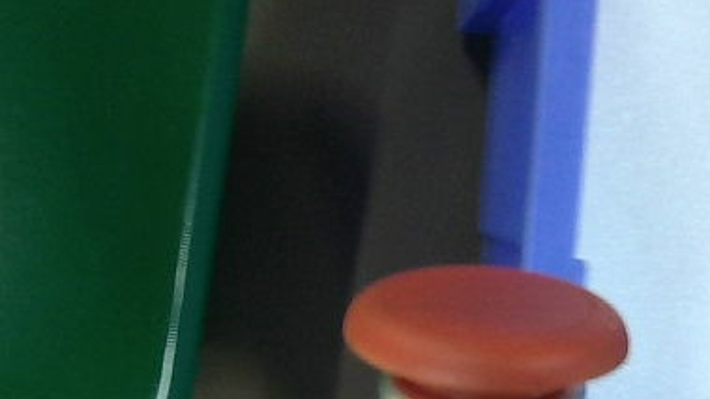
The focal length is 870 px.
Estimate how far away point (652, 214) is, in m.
0.306
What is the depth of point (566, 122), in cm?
19.2
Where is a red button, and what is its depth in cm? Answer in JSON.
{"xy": [474, 339], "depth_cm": 12.1}
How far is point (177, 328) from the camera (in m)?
0.262
